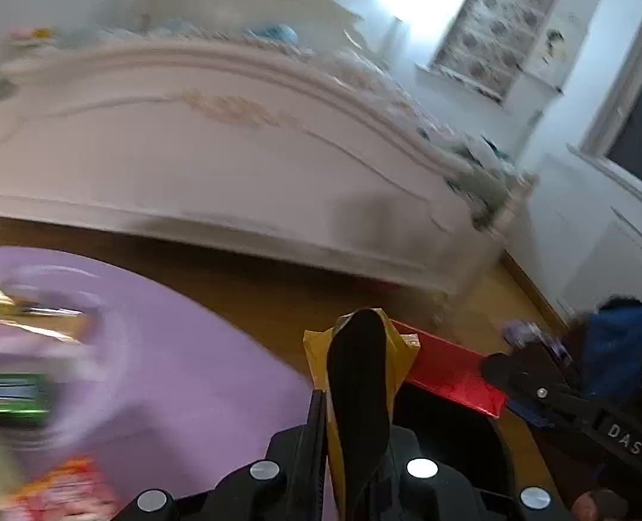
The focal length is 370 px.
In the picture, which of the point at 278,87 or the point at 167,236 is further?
the point at 167,236

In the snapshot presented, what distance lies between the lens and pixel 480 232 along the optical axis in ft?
3.886

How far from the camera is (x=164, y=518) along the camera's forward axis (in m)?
0.057

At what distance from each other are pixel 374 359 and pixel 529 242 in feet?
7.917

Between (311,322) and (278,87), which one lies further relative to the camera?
(311,322)

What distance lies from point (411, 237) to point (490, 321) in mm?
772

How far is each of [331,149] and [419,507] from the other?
37.03 inches

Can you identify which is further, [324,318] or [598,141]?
[598,141]

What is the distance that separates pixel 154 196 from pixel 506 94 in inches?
98.47

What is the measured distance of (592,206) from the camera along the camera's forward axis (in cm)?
165.2

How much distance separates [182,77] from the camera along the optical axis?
757 mm

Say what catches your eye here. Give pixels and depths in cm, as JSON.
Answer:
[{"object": "yellow wrapper", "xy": [358, 390], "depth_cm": 9.2}, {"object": "purple mat", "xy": [210, 366], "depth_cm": 23.1}]

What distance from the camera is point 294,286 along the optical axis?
1.270 metres

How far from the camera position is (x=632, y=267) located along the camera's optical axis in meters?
1.329

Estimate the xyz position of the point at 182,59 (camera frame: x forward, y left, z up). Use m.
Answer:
(0.722, 0.326, 0.481)

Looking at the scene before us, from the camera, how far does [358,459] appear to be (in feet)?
0.261

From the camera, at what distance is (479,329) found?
59.41 inches

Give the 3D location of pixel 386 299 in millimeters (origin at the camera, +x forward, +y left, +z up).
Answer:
(1411, -256, -151)
